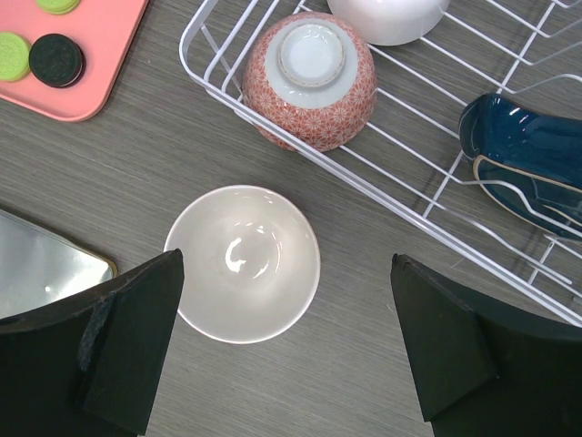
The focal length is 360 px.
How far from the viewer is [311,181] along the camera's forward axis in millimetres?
329

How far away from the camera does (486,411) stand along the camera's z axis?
7.8cm

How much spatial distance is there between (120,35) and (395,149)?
275 mm

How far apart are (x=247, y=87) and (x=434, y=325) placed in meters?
0.242

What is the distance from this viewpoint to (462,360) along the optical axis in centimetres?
8.7

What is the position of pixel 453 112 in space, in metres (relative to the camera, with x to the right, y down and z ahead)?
(0.149, -0.098, 0.328)

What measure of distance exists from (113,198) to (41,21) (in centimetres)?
17.7

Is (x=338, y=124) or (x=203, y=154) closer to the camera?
(x=338, y=124)

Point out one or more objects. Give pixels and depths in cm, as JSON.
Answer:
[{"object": "white bowl", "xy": [243, 263], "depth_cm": 31.7}]

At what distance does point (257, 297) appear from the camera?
0.308 m

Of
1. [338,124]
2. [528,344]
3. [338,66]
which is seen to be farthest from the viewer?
[338,124]

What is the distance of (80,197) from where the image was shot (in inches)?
12.79

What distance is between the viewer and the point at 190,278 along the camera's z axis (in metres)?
0.283

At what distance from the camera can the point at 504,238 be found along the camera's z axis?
1.072 ft

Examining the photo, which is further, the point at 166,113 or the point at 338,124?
the point at 166,113

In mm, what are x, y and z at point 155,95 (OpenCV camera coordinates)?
(-127, -114, 329)

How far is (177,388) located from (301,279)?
158 mm

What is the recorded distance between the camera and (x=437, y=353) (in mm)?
101
